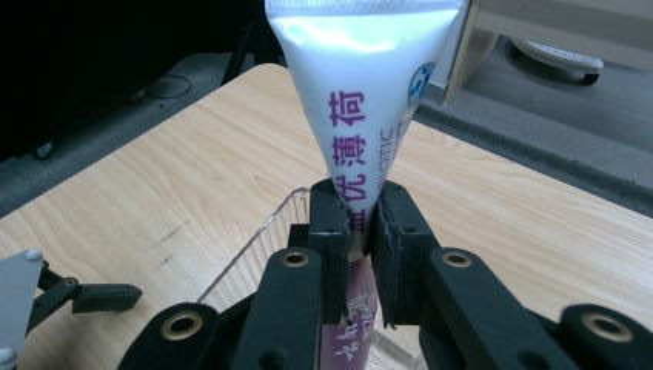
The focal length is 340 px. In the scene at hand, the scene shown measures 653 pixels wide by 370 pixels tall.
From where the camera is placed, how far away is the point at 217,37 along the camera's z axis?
5.065 feet

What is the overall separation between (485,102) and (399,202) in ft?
4.936

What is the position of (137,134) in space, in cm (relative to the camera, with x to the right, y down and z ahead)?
(-76.6, -20.3, 135.6)

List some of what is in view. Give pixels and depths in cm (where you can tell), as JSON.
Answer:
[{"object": "clear plastic container", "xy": [254, 239]}, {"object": "light wooden tabletop", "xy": [153, 184], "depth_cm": 34.7}, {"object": "white tube", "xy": [356, 108], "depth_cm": 7.2}]

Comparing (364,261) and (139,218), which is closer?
(364,261)

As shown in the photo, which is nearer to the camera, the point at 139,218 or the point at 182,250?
the point at 182,250

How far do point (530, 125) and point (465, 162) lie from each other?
1.156m

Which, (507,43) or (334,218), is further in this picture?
(507,43)

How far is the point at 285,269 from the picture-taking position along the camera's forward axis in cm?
6.7

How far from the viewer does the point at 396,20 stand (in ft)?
0.215

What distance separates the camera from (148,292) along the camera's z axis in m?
0.271

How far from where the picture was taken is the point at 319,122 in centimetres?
7.7

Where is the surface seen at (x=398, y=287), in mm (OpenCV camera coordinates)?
(17, 24, 77)

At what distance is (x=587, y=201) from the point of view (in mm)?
326

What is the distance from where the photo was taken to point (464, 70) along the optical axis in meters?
1.358

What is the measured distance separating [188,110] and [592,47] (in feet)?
3.897

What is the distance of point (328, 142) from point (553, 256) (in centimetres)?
29.6

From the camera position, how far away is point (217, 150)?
1.245 feet
